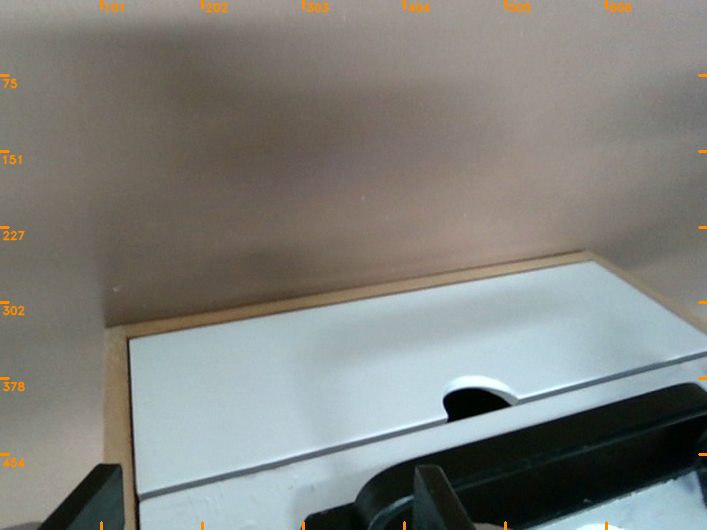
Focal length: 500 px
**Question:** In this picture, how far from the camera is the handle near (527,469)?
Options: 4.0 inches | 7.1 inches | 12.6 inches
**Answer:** 7.1 inches

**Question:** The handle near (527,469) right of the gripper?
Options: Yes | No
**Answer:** Yes

